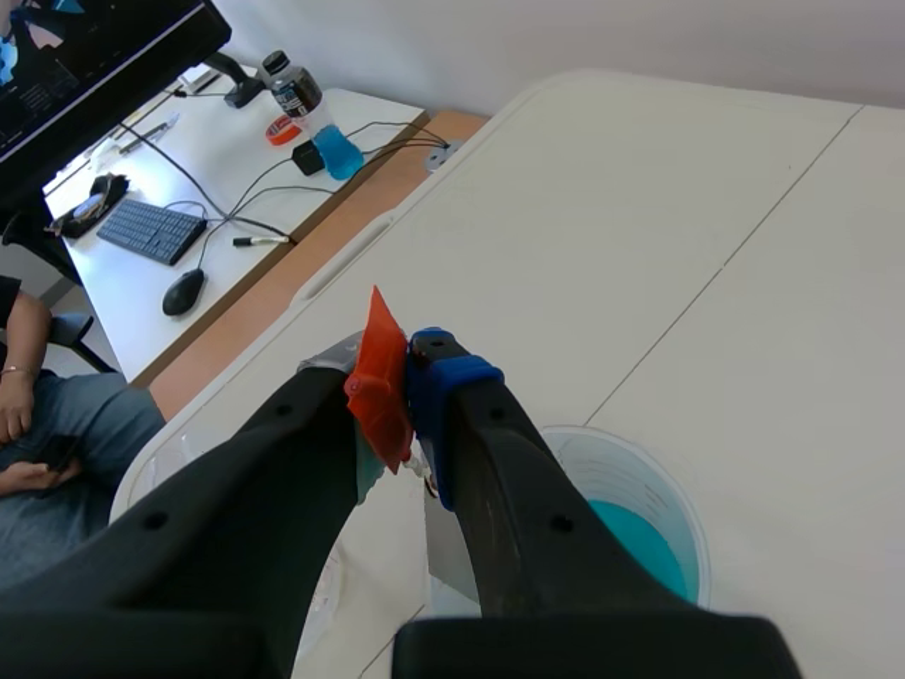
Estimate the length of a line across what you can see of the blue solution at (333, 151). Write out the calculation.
True size ≈ 8.8 cm
Opposite edges: (316, 134), (354, 172)
Size in the image = √((354 − 316)² + (172 − 134)²) = 54 px
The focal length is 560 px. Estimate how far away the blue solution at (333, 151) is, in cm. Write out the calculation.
Distance = focal length × true size ÷ size in the image = 560 × 8.8 ÷ 54 = 91.3 cm
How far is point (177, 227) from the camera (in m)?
1.107
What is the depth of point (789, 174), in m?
0.351
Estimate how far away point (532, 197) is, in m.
0.432
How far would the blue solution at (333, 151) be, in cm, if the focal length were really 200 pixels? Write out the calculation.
Distance = focal length × true size ÷ size in the image = 200 × 8.8 ÷ 54 = 32.6 cm
